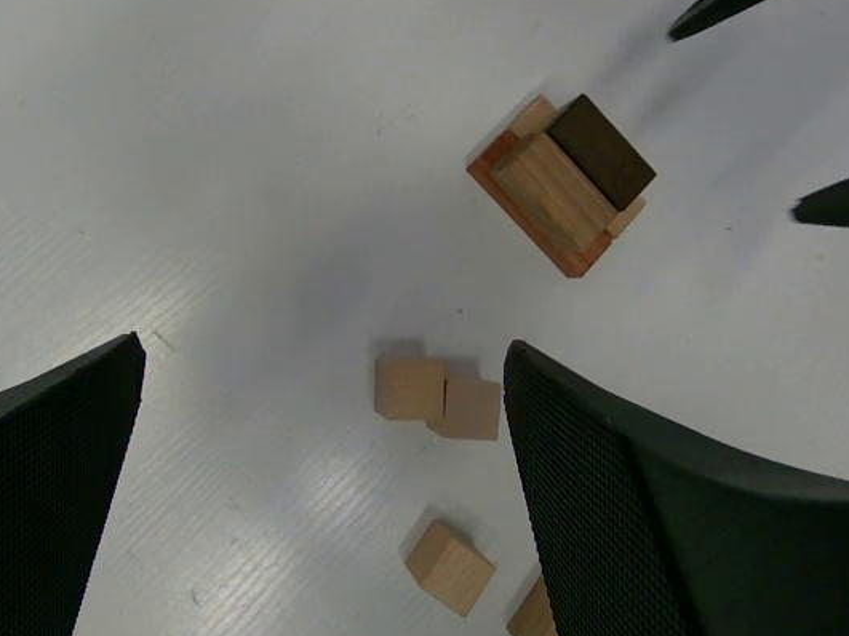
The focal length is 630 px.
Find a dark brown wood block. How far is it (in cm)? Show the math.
Location: (582, 133)
Edges: (563, 111), (640, 194)
Span in pixels = √((640 − 563)² + (194 − 111)²) = 113 px
Physical span ≈ 6.0 cm
Distance from the camera = focal length × physical span ÷ span in pixels = 630 × 6.0 ÷ 113 = 33.5 cm
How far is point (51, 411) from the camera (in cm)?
10.5
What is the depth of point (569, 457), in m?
0.103
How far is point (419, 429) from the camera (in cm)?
34.4
